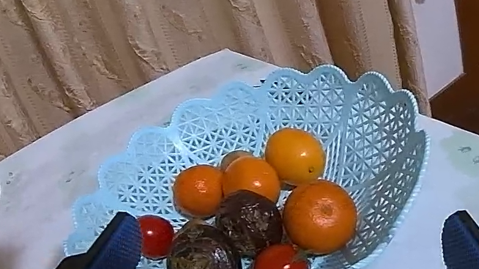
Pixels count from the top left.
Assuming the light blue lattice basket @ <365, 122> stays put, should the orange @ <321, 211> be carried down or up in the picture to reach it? up
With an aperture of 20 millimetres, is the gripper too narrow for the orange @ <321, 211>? Yes
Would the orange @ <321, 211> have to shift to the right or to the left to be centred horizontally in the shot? left
